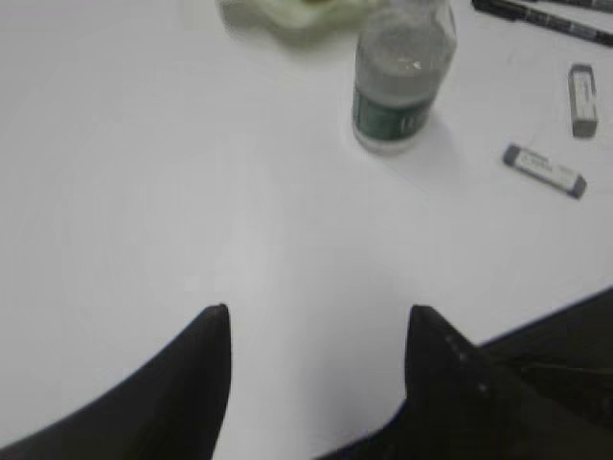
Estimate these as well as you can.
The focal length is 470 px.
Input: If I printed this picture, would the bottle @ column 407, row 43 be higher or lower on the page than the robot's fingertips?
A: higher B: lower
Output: A: higher
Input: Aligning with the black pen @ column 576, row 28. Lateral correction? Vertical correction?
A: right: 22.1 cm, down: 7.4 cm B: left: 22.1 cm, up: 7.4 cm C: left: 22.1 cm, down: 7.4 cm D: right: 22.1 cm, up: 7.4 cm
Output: D: right: 22.1 cm, up: 7.4 cm
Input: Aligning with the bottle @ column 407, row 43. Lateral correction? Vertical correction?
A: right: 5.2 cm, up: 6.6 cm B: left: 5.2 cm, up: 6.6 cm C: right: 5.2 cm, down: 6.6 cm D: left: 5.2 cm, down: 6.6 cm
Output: A: right: 5.2 cm, up: 6.6 cm
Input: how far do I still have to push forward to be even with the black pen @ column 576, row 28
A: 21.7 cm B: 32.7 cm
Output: B: 32.7 cm
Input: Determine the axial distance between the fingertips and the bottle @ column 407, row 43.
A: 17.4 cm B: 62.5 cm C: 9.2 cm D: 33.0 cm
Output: A: 17.4 cm
